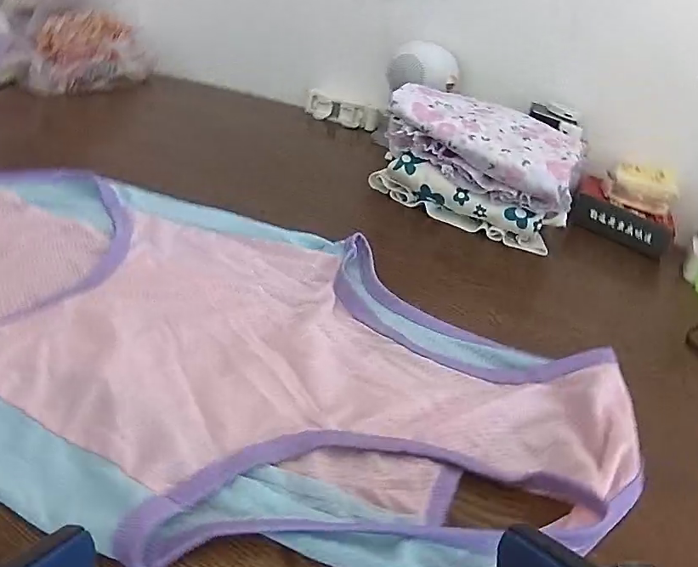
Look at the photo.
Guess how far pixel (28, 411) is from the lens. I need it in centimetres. Roughly 26.1 cm.
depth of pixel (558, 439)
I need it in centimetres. Depth: 30.9 cm.
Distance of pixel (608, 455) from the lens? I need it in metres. 0.293 m or so.
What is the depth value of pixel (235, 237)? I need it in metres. Depth: 0.446 m.
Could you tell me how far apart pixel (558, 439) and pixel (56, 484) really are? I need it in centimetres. Around 24.0 cm, point to point.
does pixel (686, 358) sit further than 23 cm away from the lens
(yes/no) yes
